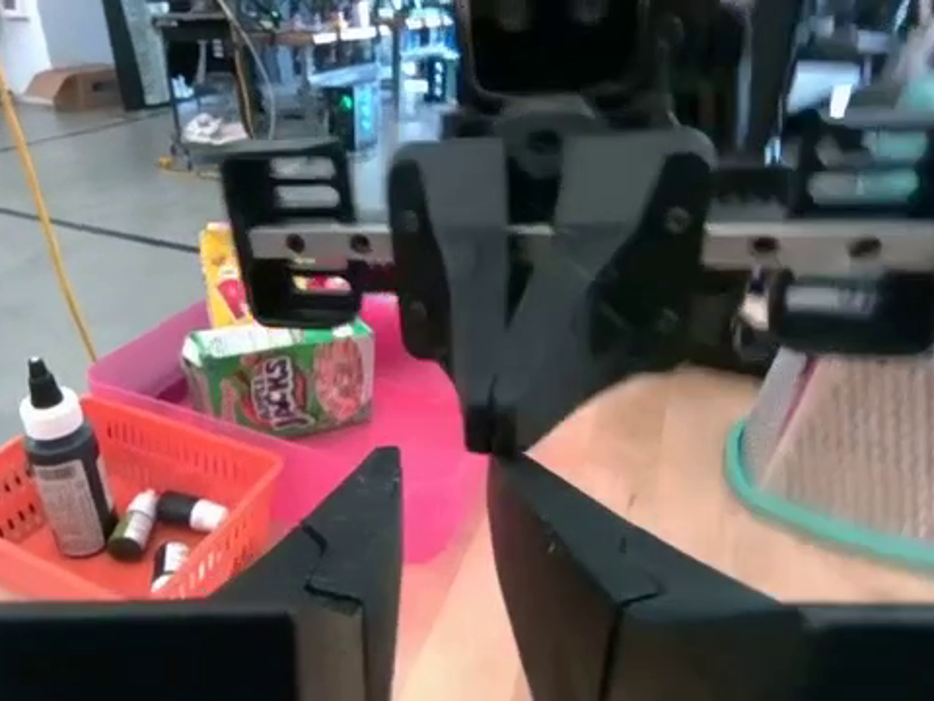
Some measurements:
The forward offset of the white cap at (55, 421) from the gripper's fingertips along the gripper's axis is 7 inches.
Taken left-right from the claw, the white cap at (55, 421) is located 7 inches left.
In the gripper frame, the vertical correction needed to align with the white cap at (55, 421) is 3 inches down.
